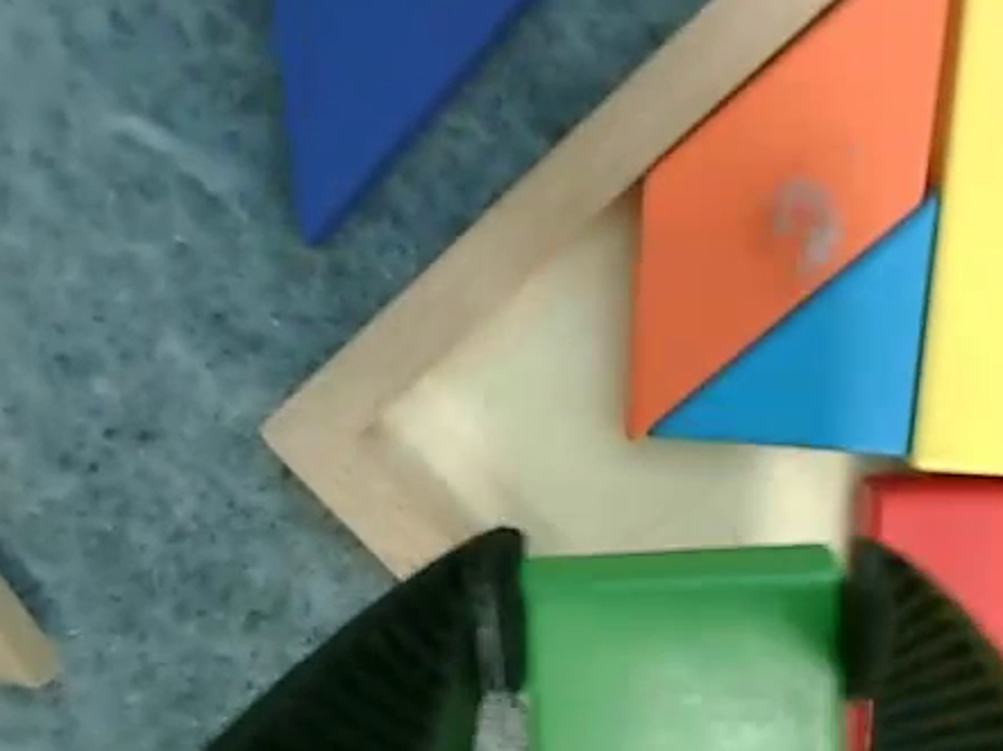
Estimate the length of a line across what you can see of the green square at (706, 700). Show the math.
Actual size ≈ 3.4 cm
Endpoints: (532, 707), (840, 695)
Size in the image = sqrt((840 - 532)^2 + (707 - 695)^2) = 308 px
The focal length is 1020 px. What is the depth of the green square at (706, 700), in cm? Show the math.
Distance = focal length * actual size / size in the image = 1020 * 3.4 / 308 = 11.3 cm
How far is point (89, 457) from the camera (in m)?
0.148
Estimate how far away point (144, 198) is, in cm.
14.1
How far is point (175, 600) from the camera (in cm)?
15.3
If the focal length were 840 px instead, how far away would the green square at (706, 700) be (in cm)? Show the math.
Distance = focal length * actual size / size in the image = 840 * 3.4 / 308 = 9.3 cm
